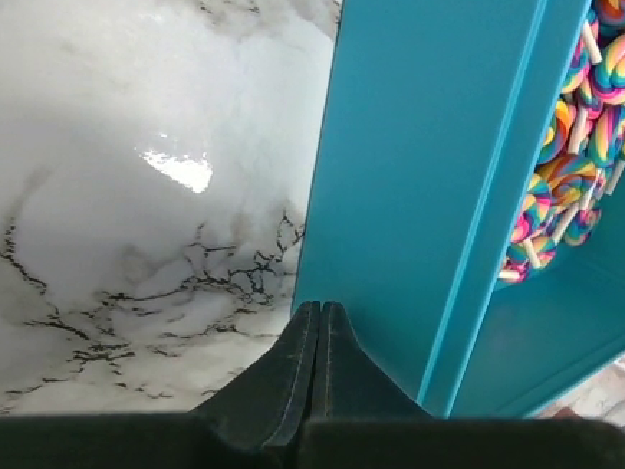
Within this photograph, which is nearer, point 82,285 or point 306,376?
point 306,376

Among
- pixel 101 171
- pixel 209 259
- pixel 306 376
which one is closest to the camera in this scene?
pixel 306 376

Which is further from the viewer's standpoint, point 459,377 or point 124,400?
point 124,400

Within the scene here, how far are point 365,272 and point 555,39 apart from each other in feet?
0.222

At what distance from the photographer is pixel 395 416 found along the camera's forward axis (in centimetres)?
7.6

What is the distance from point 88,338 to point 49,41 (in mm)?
67

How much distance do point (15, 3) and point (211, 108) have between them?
0.137 ft

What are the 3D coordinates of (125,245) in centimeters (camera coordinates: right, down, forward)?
(-4.2, 0.2, 12.9)

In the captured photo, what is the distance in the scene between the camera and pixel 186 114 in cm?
12.3

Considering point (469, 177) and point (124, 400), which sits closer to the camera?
point (469, 177)

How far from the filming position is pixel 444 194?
0.116 m

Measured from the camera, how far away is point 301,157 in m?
0.148

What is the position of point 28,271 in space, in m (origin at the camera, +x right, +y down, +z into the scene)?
(-0.058, 0.008, 0.118)

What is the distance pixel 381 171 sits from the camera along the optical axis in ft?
0.427

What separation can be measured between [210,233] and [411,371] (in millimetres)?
59

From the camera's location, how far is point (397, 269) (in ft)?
0.425

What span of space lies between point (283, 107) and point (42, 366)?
8.1 centimetres

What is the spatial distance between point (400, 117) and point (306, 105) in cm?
2.8

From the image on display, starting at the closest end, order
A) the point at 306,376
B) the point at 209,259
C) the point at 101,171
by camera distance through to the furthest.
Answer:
the point at 306,376 → the point at 101,171 → the point at 209,259

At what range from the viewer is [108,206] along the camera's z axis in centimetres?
12.2

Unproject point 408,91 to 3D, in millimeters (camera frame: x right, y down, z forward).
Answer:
(21, -31, 121)

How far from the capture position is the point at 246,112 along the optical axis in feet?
0.433

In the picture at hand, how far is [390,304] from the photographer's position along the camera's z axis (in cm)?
13.3
